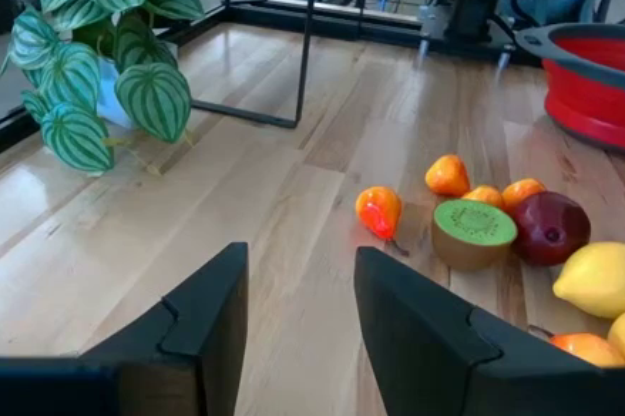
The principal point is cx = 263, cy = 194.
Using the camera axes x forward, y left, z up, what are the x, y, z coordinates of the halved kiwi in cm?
(28.3, -13.2, -2.3)
